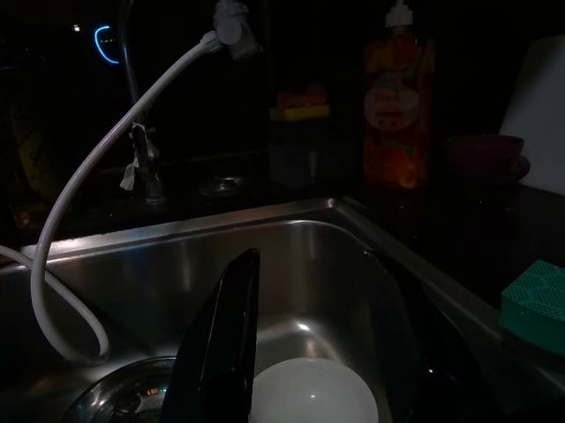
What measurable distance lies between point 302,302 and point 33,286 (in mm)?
320

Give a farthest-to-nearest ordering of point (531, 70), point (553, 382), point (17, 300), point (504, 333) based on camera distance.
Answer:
point (531, 70) > point (17, 300) > point (504, 333) > point (553, 382)

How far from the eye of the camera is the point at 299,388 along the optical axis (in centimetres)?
40.4

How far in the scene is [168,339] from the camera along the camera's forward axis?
46.8cm

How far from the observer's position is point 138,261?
17.67 inches

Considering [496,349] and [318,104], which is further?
[318,104]

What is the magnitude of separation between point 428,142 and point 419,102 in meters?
0.057

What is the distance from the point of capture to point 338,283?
0.464 metres

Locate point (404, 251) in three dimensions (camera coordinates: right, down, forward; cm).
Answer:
(12.3, 4.7, 35.1)

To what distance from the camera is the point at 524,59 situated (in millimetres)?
481

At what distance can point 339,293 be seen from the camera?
1.524 ft

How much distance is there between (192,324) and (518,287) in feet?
0.750

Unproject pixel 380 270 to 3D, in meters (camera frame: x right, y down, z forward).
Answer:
(0.027, 0.019, 0.098)

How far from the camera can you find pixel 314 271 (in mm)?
488

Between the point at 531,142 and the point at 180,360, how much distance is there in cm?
53.6

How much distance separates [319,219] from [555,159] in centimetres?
30.5

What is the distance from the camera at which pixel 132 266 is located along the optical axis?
448 millimetres

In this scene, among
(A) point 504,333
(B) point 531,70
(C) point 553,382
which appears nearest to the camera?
(C) point 553,382

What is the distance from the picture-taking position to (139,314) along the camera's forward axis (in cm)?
45.5

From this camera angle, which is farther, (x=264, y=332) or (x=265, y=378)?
(x=264, y=332)

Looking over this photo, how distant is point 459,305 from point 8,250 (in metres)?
0.492

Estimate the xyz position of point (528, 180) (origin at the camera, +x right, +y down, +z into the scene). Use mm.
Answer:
(327, -32, 462)

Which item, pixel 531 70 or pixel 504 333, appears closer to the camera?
pixel 504 333
